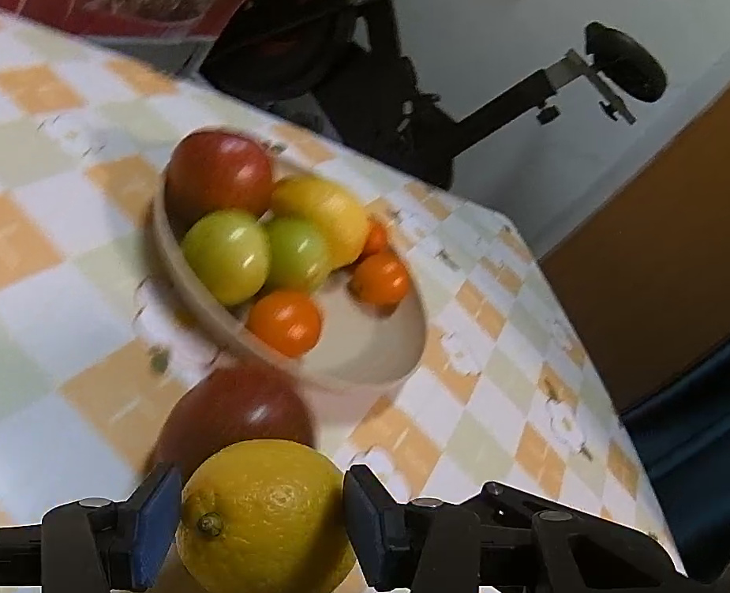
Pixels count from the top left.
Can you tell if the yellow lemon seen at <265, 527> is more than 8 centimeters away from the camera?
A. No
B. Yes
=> B
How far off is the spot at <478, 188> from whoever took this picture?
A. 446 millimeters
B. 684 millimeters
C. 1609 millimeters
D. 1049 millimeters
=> C
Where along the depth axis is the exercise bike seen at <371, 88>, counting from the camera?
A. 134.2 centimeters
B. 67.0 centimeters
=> A
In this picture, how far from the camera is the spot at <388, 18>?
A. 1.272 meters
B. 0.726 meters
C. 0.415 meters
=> A
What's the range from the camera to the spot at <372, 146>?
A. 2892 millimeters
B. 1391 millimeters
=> B
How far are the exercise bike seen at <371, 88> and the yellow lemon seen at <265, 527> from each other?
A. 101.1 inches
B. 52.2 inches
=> B
